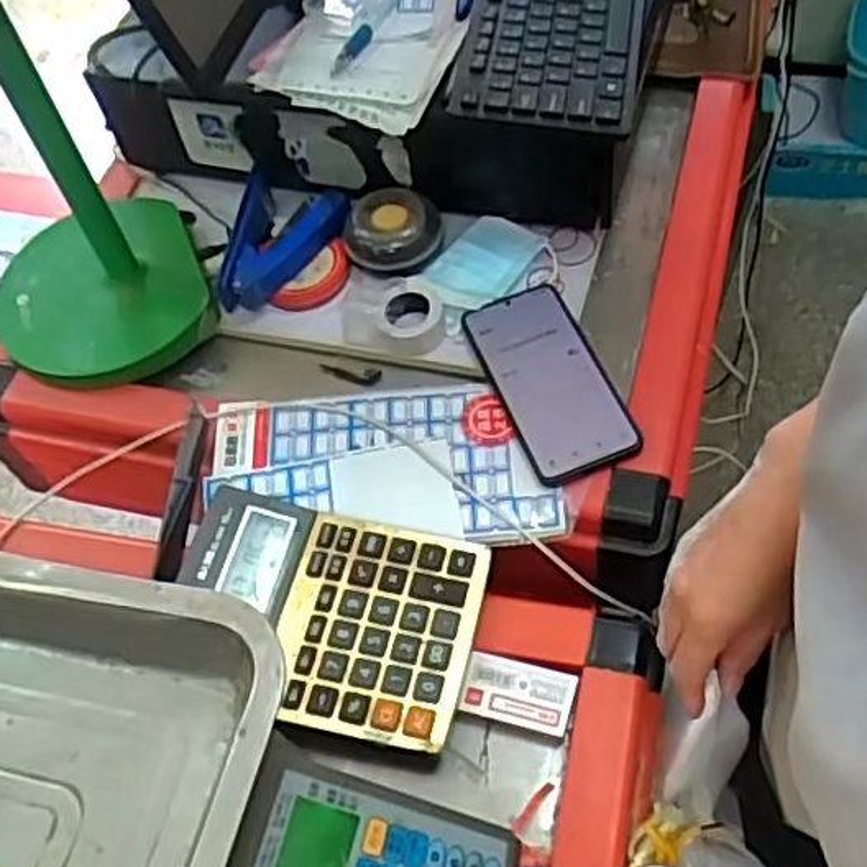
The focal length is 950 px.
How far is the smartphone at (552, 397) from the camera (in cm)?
67.2
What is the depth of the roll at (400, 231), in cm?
72.6
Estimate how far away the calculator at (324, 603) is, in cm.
58.2
